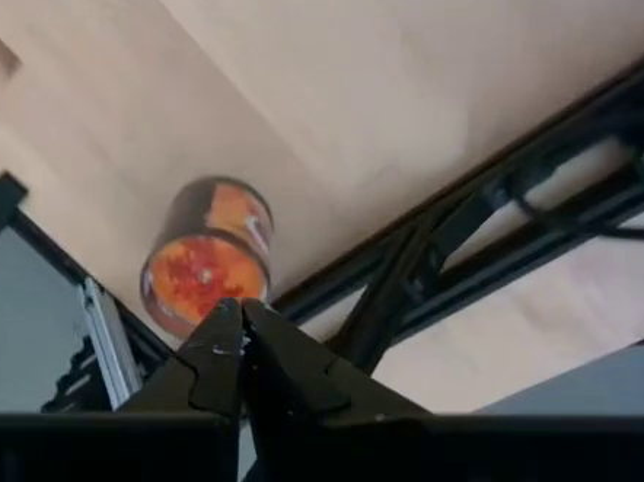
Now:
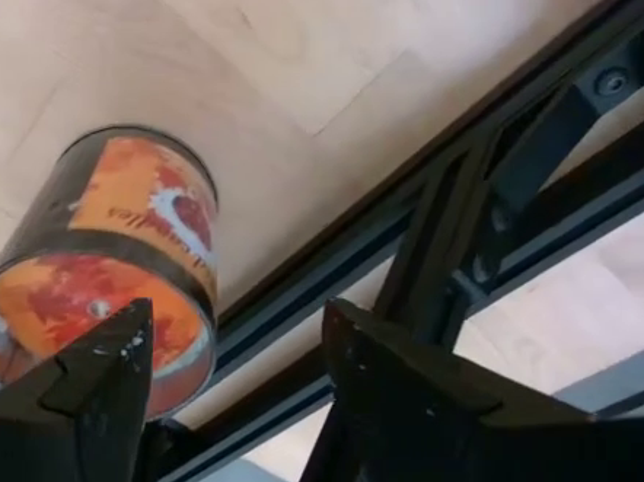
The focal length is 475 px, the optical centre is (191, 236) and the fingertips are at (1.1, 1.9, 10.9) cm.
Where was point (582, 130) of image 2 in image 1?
[480, 221]
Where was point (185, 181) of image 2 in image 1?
[260, 214]
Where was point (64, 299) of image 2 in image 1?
[187, 267]
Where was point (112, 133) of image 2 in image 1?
[218, 181]
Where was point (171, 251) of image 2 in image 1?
[253, 247]
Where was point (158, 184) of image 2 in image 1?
[247, 212]
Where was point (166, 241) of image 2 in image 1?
[252, 241]
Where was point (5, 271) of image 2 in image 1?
[162, 246]
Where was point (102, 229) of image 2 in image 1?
[221, 229]
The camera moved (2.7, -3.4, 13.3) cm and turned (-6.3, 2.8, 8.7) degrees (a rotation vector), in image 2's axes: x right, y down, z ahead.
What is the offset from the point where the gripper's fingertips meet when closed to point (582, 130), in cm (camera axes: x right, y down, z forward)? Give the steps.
Match in image 1: (480, 221)
Lens distortion: small
Corrected for the turn = (480, 221) rotated by (6.3, -2.8, -8.7) degrees = (444, 128)
Parallax in x = 444 - 582 = -138 px
Pixels from centre = 444 - 191 = 253 px
Depth = (focal length * move right - pixels from centre * move ahead) / parallax = (475 * 2.7 - 253 * 13.3) / (-138) = (1282.5 - 3364.9) / (-138) = -2082.4 / (-138) = 15.1 cm
Right of the camera ≈ 12.6 cm
Down from the camera ≈ -3.4 cm
Offset = (right, down, depth) - fingertips = (12.6, -3.4, 15.1) - (1.1, 1.9, 10.9) = (11.5, -5.3, 4.2) cm
Between the fingers? no
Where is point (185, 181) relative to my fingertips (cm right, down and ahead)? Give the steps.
Match in image 1: (260, 214)
Lens distortion: small
Corrected for the turn = (260, 214) rotated by (6.3, -2.8, -8.7) degrees = (229, 153)
Parallax in x = 229 - 185 = 44 px
Pixels from centre = 229 - 191 = 38 px
Depth = (focal length * move right - pixels from centre * move ahead) / parallax = (475 * 2.7 - 38 * 13.3) / 44 = (1282.5 - 505.4) / 44 = 777.1 / 44 = 17.7 cm
Right of the camera = (x - centre x) * depth / focal length = (185 - 191) * 17.7 / 475 = -0.2 cm
Down from the camera = (y - centre y) * depth / focal length = (181 - 236) * 17.7 / 475 = -2.0 cm
Offset = (right, down, depth) - fingertips = (-0.2, -2.0, 17.7) - (1.1, 1.9, 10.9) = (-1.3, -3.9, 6.8) cm
Between the fingers? no
